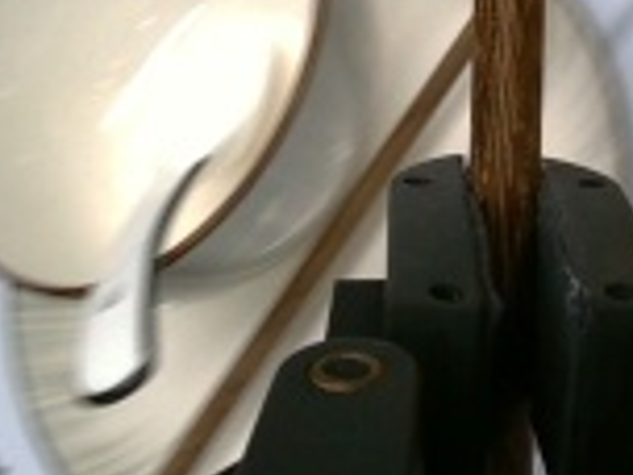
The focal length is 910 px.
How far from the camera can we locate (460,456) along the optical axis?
8.1cm

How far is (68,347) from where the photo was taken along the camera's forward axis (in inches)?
10.51

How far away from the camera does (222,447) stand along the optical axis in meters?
0.218

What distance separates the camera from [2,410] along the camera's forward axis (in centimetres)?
29.9

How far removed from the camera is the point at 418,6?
0.234 m

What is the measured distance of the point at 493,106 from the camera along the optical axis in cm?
9.5

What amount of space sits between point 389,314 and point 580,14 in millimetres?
152

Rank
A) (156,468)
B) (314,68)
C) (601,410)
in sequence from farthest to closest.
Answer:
(156,468), (314,68), (601,410)

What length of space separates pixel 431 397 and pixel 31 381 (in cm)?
20.3

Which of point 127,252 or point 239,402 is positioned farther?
point 239,402

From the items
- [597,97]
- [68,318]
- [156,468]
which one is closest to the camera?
[597,97]

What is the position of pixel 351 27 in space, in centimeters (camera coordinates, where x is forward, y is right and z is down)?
(19.2, 0.8, -4.5)

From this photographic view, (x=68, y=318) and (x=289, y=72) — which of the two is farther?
(x=68, y=318)

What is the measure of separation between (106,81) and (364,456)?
19.7 cm

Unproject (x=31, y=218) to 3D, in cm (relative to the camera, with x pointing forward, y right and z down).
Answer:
(22.3, -6.6, -0.4)

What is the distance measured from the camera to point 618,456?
79mm

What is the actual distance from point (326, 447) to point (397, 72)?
165 mm

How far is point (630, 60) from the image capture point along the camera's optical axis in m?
0.218

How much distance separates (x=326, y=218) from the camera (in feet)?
0.686

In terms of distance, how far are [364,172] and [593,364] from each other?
0.137m

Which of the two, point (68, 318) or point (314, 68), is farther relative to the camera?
point (68, 318)

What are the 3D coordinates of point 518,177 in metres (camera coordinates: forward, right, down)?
(0.095, 0.022, -0.006)

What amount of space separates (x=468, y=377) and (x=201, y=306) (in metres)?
0.149
